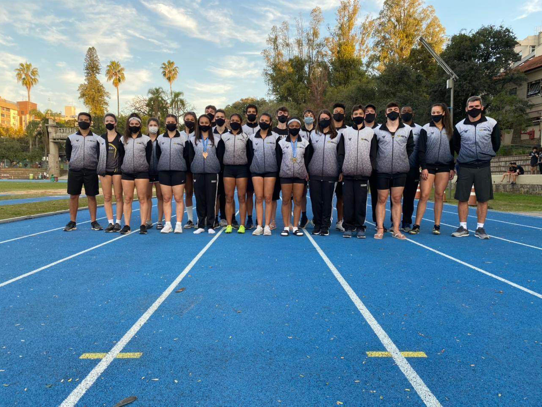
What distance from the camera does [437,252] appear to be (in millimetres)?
5674

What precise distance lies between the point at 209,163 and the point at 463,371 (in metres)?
5.75

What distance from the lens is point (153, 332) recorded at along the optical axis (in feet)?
9.67

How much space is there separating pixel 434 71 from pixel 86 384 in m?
38.0

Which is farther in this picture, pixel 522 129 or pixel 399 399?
pixel 522 129

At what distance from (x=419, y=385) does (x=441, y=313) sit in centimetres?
127

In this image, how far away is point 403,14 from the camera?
35445mm

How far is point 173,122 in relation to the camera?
718cm

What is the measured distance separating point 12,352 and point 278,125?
20.3ft

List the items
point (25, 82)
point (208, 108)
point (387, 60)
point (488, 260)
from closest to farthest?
point (488, 260) → point (208, 108) → point (387, 60) → point (25, 82)

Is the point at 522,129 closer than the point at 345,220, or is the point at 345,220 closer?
the point at 345,220

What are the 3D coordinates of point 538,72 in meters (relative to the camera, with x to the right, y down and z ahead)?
(22.96, -11.25, 30.77)

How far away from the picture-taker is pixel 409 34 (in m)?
35.6

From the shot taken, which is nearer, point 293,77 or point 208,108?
point 208,108

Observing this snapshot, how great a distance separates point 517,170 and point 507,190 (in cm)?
124

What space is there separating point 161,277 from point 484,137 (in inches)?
242

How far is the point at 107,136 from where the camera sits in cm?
727

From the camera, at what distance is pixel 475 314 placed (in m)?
3.30

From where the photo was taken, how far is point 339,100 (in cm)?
3410

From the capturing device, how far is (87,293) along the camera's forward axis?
12.6 feet

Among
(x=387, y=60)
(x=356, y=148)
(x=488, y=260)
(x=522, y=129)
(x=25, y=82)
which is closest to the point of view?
(x=488, y=260)

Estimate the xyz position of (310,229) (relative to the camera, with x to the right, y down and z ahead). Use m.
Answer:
(0.85, 0.57, 7.83)

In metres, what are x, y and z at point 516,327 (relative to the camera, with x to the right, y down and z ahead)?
(2.07, 1.05, 3.02)
